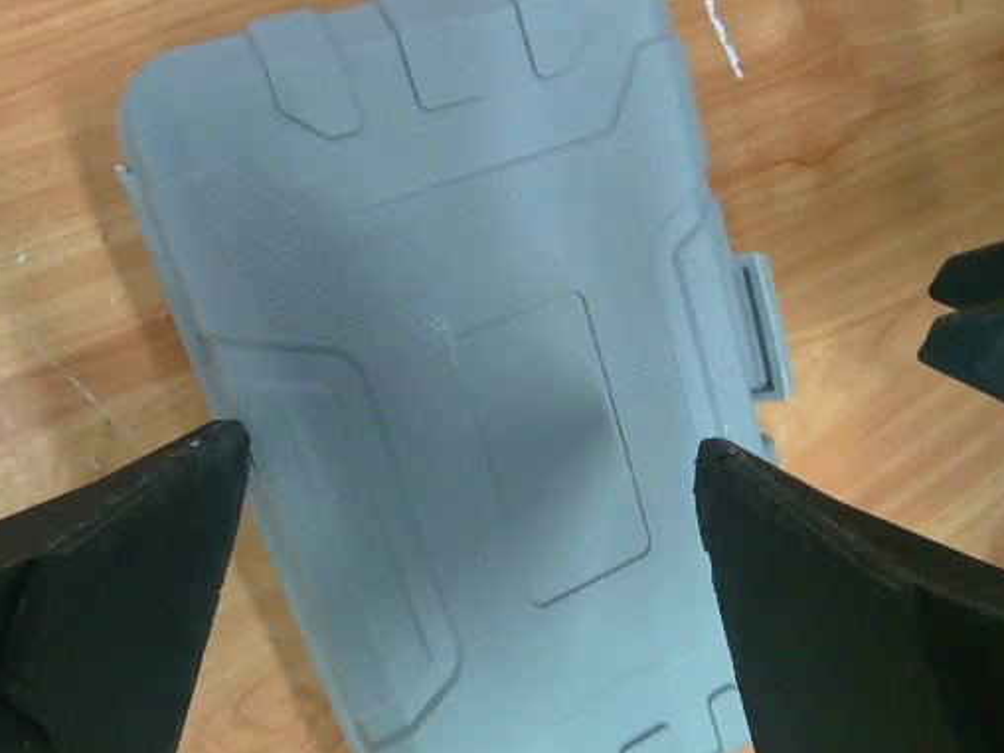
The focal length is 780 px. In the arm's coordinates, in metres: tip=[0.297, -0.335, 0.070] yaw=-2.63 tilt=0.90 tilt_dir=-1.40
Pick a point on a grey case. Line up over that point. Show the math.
Grey case: at (429, 216)
Going straight down, the gripper lands at: (453, 443)
Offset right in the picture ≈ -0.007 m
Offset up in the picture ≈ 0.045 m
Picture right, in the arm's axes = (cos(yaw), sin(yaw)) = (cos(-2.63), sin(-2.63)) = (-0.872, -0.490)
Picture up, in the arm's axes = (-sin(yaw), cos(yaw)) = (0.490, -0.872)
Move = offset right × picture right + offset up × picture up = -0.007 × (-0.872, -0.490) + 0.045 × (0.490, -0.872) = (0.028, -0.036) m
New position = tip + move = (0.297, -0.335) + (0.028, -0.036) = (0.325, -0.371) m
Distance to move = √(0.028² + (-0.036)²) = 0.046 m
Lined up already (within 0.02 m)? 0.046 ≥ 0.02, so no
